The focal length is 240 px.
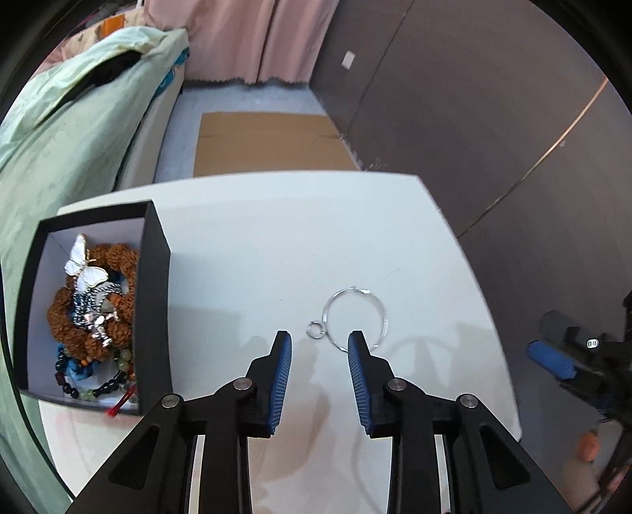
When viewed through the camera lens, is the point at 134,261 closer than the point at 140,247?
No

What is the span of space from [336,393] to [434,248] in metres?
0.180

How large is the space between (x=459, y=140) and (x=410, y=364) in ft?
2.139

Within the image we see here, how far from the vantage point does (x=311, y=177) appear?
9.40 inches

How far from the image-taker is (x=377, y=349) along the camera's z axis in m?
0.178

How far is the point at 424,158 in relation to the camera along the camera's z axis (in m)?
0.664

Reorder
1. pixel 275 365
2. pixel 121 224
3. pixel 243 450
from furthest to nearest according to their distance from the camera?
pixel 121 224
pixel 275 365
pixel 243 450

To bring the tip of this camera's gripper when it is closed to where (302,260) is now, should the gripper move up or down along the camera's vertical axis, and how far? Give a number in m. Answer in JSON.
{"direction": "up", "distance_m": 0.047}

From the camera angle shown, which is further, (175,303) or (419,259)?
(419,259)

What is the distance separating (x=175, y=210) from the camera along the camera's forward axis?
0.593ft

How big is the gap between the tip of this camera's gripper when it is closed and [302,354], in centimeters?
3.8

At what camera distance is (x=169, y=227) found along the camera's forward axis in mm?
173

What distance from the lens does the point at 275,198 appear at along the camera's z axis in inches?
8.43

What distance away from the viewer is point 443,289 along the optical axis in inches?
8.71

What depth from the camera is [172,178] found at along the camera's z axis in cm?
71.9

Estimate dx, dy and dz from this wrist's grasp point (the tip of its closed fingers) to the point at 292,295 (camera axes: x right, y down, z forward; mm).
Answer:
(-18, -20, 48)

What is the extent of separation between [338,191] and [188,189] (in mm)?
150

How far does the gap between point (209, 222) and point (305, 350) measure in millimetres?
128

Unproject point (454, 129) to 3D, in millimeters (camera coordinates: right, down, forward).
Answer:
(392, -418, 523)

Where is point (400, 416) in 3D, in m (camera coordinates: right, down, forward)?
(0.025, 0.043, 0.062)

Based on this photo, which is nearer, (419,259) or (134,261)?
(134,261)

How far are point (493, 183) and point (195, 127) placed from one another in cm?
117.1

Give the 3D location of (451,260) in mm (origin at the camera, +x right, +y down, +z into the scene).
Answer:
(148, -16, 241)

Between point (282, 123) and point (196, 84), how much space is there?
0.745 metres

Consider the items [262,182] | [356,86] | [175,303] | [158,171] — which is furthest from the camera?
[356,86]

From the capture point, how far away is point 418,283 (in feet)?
0.707

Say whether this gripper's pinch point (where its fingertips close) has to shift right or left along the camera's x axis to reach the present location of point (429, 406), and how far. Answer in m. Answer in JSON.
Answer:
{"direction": "right", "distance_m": 0.036}
